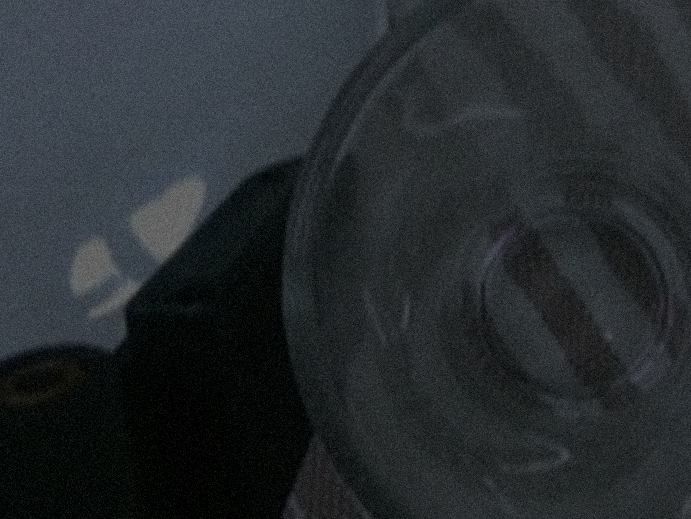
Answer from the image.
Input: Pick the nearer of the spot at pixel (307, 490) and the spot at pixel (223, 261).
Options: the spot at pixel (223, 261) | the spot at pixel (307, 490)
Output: the spot at pixel (223, 261)
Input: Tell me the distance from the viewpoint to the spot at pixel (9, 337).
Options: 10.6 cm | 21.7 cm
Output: 21.7 cm
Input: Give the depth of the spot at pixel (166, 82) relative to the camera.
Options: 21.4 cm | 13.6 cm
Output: 21.4 cm
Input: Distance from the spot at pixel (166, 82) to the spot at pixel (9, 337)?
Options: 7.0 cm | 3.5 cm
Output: 7.0 cm
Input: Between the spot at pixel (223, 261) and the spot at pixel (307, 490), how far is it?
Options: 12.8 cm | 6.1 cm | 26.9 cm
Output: 12.8 cm
